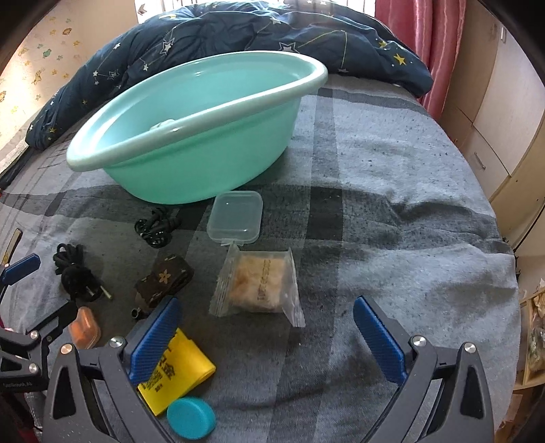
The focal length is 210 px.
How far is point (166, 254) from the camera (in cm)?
15.7
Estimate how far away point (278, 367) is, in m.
0.109
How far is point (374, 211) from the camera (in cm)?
16.3
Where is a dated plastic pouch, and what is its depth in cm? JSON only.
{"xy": [254, 280], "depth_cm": 12.3}
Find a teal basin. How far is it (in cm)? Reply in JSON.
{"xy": [203, 126], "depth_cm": 8.7}
